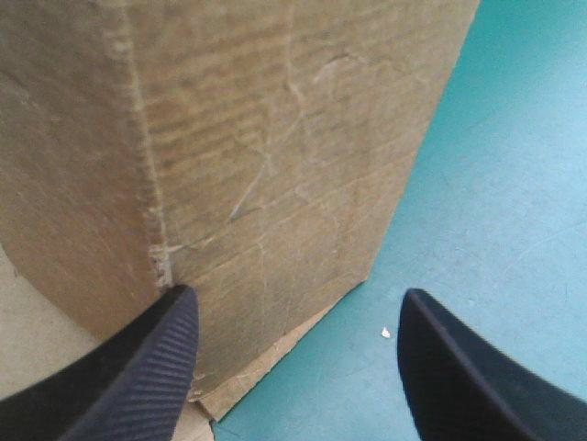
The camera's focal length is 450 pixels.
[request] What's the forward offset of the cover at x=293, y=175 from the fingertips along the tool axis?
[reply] 0.6 in in the pointing direction.
